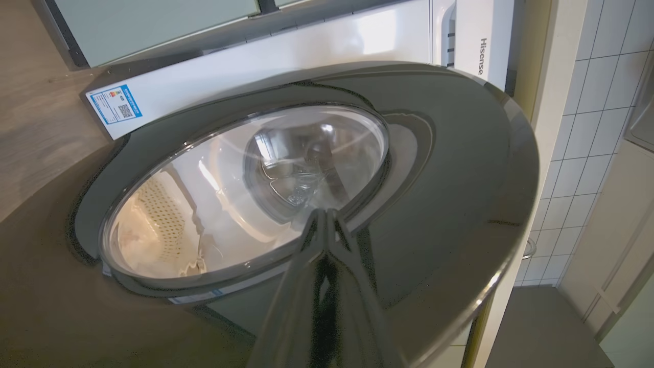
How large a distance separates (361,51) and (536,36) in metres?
0.24

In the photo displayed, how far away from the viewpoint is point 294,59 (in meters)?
0.42

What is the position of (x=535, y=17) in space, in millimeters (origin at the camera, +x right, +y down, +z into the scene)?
(278, -214, 310)

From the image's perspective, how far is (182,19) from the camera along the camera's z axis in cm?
40.3

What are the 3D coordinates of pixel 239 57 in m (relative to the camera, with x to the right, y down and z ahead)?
(-0.151, -0.211, 0.429)

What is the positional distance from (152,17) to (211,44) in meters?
0.11

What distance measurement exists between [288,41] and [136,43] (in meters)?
0.28

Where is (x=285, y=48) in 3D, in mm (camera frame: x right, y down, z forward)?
(-68, -219, 415)

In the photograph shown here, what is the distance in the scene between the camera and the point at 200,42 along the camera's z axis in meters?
0.42

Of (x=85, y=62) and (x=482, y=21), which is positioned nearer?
(x=482, y=21)

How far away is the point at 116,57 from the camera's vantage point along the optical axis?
45.2 cm

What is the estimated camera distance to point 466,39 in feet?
1.21

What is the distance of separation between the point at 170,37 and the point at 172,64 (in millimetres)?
49

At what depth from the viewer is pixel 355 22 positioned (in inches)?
14.95

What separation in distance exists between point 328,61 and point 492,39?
25.3cm

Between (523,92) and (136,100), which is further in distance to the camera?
(136,100)

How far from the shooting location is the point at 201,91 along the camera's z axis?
1.523 feet

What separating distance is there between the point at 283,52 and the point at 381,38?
0.16m

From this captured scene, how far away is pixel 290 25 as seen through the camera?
405 millimetres

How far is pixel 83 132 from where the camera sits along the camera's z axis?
522 mm
